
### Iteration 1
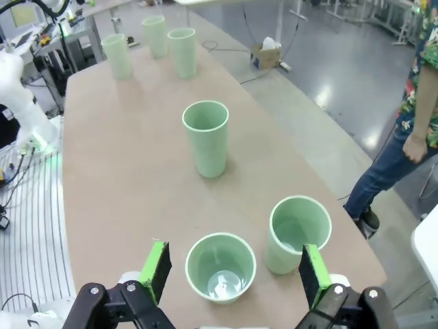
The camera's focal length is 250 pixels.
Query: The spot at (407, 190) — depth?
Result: The camera is 151.6 cm from the spot at (407, 190).
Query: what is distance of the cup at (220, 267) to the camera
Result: Somewhere near 41.1 cm.
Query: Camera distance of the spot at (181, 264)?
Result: The camera is 45.4 cm from the spot at (181, 264).

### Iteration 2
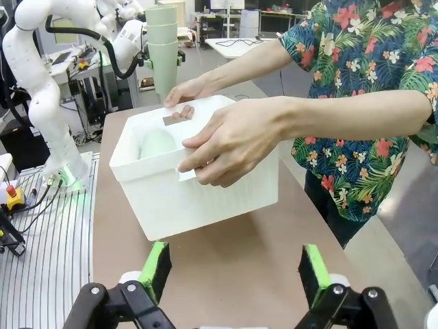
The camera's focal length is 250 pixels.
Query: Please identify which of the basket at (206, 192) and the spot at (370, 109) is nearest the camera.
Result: The spot at (370, 109) is the nearer one.
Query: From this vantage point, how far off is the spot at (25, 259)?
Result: That's 62.9 cm.
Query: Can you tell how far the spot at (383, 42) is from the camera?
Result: 40.6 cm or so.

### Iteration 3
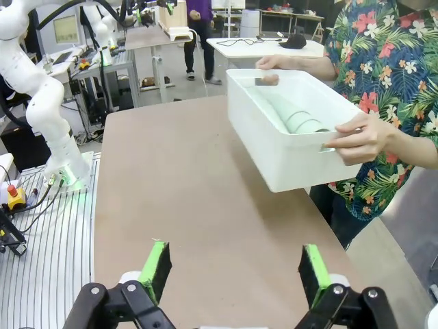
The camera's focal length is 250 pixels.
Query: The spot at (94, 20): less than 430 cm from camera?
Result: yes
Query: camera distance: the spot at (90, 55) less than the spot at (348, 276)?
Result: no
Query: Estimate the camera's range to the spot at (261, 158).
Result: I'd estimate 52.1 cm.
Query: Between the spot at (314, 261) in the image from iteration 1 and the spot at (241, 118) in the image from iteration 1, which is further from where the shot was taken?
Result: The more distant is the spot at (241, 118) in the image from iteration 1.

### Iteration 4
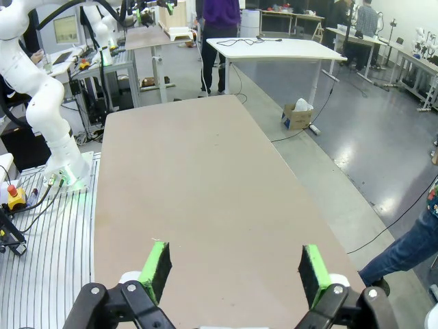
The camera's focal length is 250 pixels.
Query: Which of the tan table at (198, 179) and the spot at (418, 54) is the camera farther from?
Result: That would be the spot at (418, 54).
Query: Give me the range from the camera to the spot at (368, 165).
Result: About 214.9 cm.
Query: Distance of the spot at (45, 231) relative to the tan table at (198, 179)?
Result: The distance is about 60.4 cm.
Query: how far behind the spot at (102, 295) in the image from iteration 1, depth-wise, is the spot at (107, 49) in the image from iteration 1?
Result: Roughly 65.3 cm farther from the camera.
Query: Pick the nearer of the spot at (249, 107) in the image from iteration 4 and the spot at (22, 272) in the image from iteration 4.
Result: The spot at (22, 272) in the image from iteration 4 is in front.
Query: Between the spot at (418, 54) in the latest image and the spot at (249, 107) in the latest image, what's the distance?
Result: Straight line: 358.0 cm.
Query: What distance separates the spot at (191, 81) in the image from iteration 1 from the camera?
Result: About 80.7 cm from the camera.
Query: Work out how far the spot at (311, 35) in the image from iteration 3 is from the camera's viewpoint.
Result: The depth is 509.9 cm.
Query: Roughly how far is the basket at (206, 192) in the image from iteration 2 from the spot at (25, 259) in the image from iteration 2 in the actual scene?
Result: They're about 73.5 cm apart.
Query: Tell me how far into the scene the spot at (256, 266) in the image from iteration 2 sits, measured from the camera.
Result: Approximately 53.0 cm.
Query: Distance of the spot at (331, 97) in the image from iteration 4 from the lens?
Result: That's 324.6 cm.
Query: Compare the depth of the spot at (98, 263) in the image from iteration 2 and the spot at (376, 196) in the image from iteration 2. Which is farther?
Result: The spot at (376, 196) in the image from iteration 2 is more distant.
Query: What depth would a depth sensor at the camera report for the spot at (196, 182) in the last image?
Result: Around 72.1 cm.
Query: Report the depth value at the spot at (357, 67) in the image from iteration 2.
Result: The spot at (357, 67) in the image from iteration 2 sits about 48.9 cm away.
